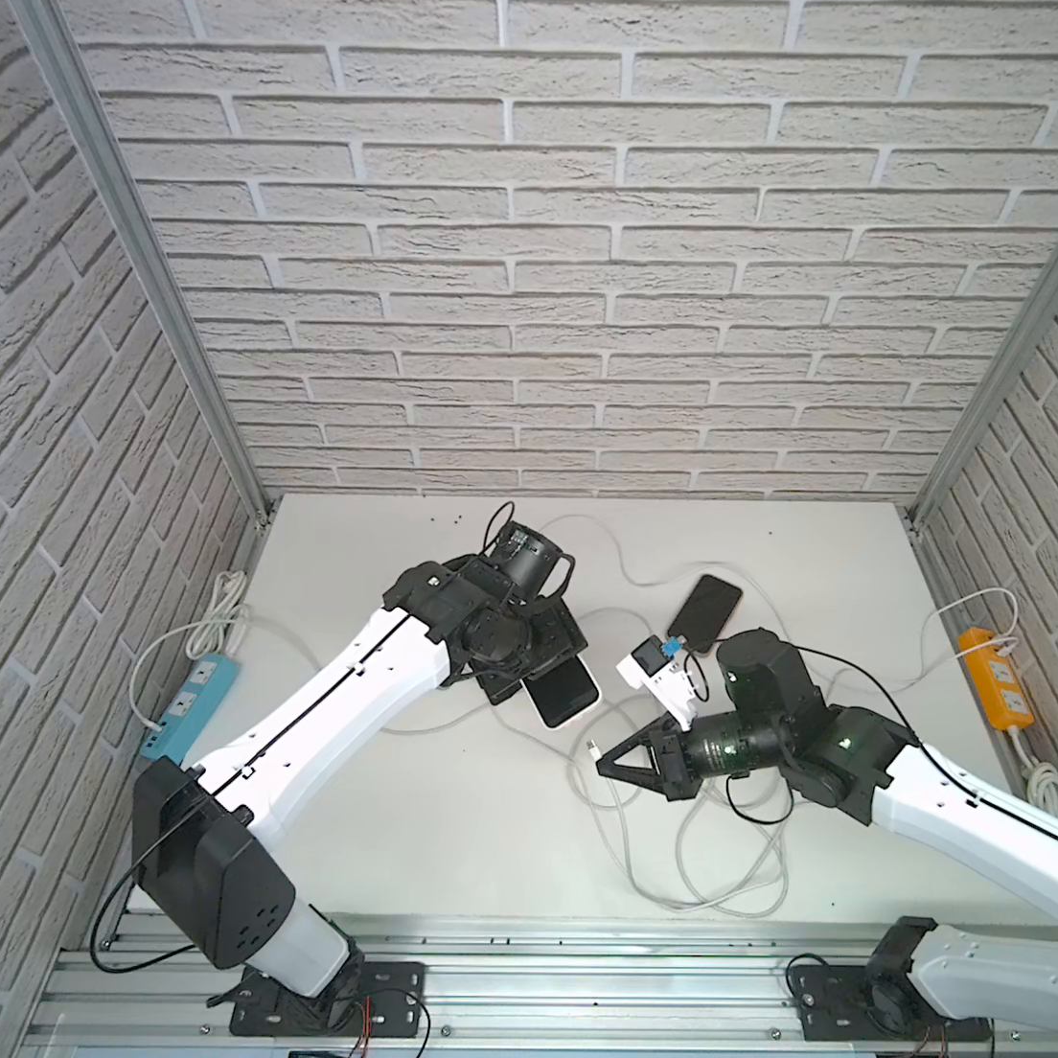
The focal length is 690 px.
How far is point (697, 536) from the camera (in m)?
1.205
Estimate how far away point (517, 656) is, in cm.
65.1
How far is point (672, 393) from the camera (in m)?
1.080
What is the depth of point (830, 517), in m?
1.236
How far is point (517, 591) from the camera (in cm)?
61.5
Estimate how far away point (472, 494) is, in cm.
124.9
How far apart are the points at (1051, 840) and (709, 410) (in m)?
0.779
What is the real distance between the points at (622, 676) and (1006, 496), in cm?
74.9
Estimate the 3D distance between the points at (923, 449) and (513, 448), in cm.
68.7
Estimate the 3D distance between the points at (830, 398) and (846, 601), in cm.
32.1
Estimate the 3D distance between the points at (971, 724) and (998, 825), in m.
0.567
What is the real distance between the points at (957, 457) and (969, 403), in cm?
9.8
